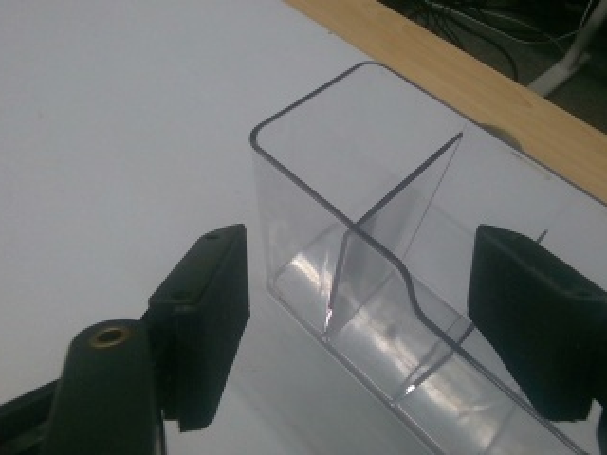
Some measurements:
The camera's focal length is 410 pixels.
<question>Of the surface at (105, 275) and the surface at (110, 101), which sits deeper in the scene?</question>
<answer>the surface at (110, 101)</answer>
<question>Order the surface at (19, 196) and the surface at (200, 258) by distance to the camera: which is closest?</question>
<answer>the surface at (200, 258)</answer>
<question>Tell me the depth offset from the surface at (351, 397) to the surface at (46, 82).</question>
<answer>10.2 centimetres</answer>
<question>distance from camera to the surface at (90, 294)?</question>
<answer>20.2 centimetres</answer>
<question>So how far is the surface at (46, 82) from the surface at (19, 196)?</question>
<answer>9.9 centimetres</answer>
<question>In three-dimensional space, how far apart are the surface at (90, 294) and the surface at (110, 101)?</question>
<answer>14.1 centimetres</answer>
